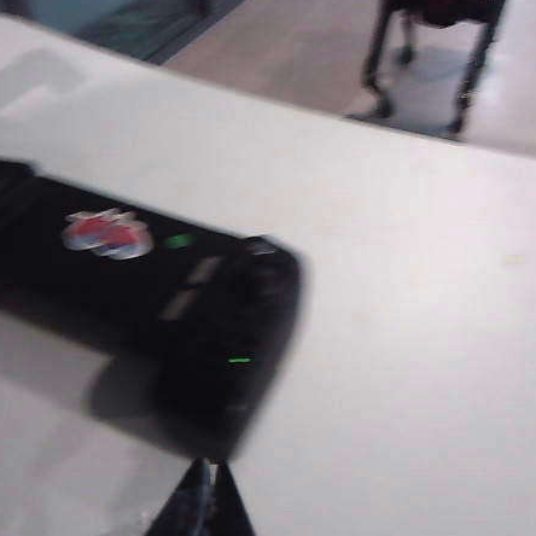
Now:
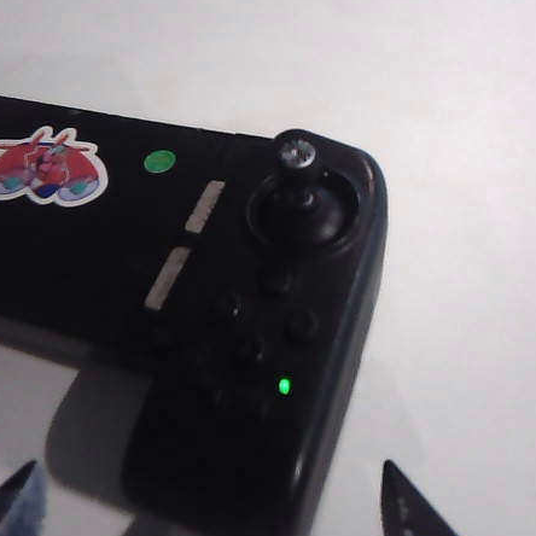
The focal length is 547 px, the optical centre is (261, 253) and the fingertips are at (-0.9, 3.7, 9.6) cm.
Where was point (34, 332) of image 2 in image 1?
[96, 324]
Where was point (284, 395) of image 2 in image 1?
[233, 363]
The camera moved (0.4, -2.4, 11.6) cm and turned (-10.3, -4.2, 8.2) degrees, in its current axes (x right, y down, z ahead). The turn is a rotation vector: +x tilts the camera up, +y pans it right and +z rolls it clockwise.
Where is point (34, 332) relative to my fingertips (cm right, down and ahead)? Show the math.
Same point in image 1: (96, 324)
Lens distortion: small
Without the rotation = (96, 324) rotated by (10.3, 4.2, -8.2) degrees = (145, 244)
Shift in x = 145 - 34 = 111 px
Pixels from centre = 145 - 261 = -116 px
Depth = (focal length * move right - pixels from centre * move ahead) / shift = (547 * 0.4 - (-116) * 11.6) / 111 = (218.8 - (-1345.6)) / 111 = 1564.4 / 111 = 14.1 cm
Right of the camera = (x - centre x) * depth / focal length = (34 - 261) * 14.1 / 547 = -5.9 cm
Down from the camera = (y - centre y) * depth / focal length = (332 - 253) * 14.1 / 547 = 2.0 cm
Offset = (right, down, depth) - fingertips = (-5.9, 2.0, 14.1) - (-0.9, 3.7, 9.6) = (-5.0, -1.7, 4.5) cm
Between the fingers? no
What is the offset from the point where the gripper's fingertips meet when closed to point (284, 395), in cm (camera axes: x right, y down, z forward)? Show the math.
Same point in image 1: (233, 363)
Lens distortion: small
Without the rotation = (233, 363) rotated by (10.3, 4.2, -8.2) degrees = (282, 263)
Shift in y = 263 - 395 = -132 px
Pixels from centre = 263 - 253 = 10 px
Depth = (focal length * move down - pixels from centre * move ahead) / shift = (547 * (-2.4) - 10 * 11.6) / (-132) = (-1312.8 - 116) / (-132) = -1428.8 / (-132) = 10.8 cm
Right of the camera = (x - centre x) * depth / focal length = (284 - 261) * 10.8 / 547 = 0.5 cm
Down from the camera = (y - centre y) * depth / focal length = (395 - 253) * 10.8 / 547 = 2.8 cm
Offset = (right, down, depth) - fingertips = (0.5, 2.8, 10.8) - (-0.9, 3.7, 9.6) = (1.4, -0.9, 1.2) cm
Between the fingers? no
